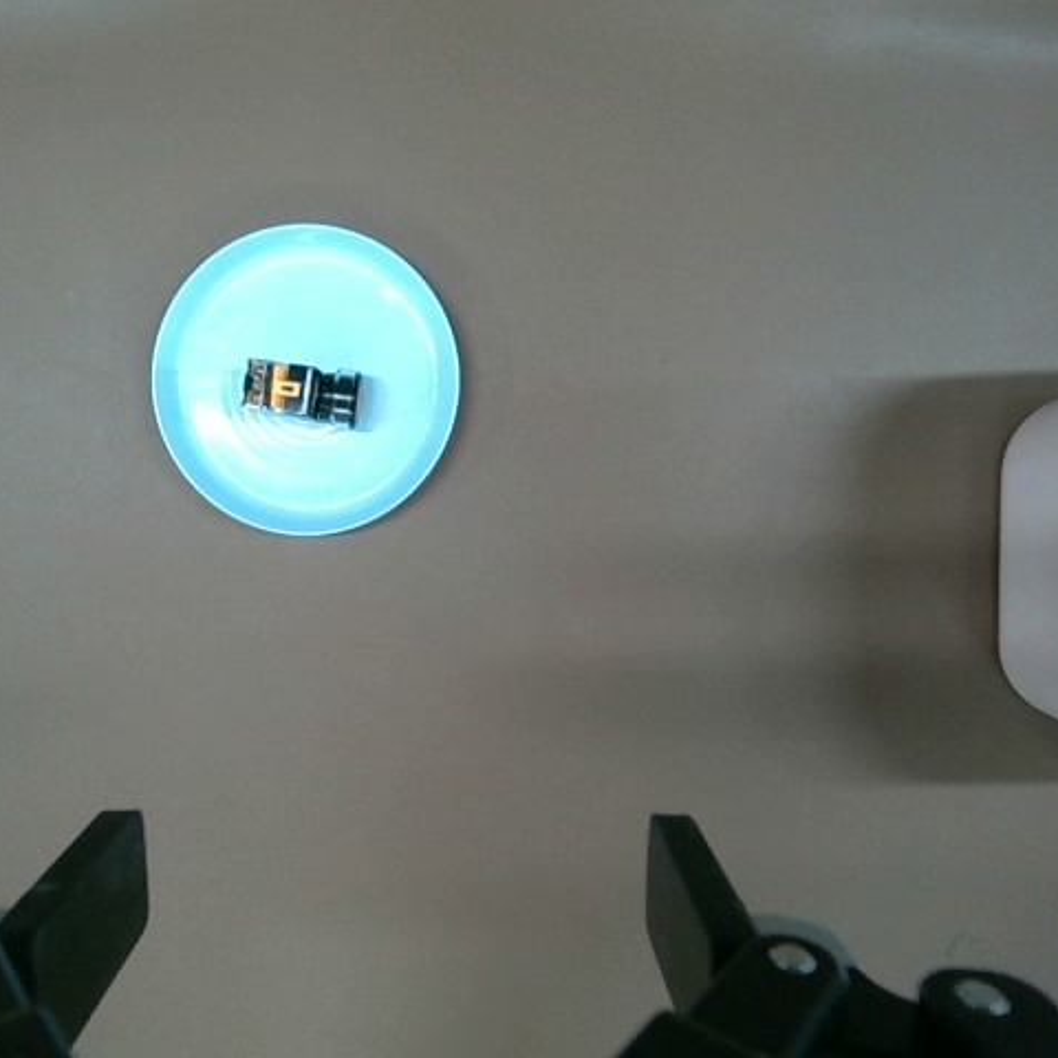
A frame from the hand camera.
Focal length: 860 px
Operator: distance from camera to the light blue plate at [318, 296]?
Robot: The depth is 521 mm.
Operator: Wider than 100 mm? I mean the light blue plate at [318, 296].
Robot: Yes
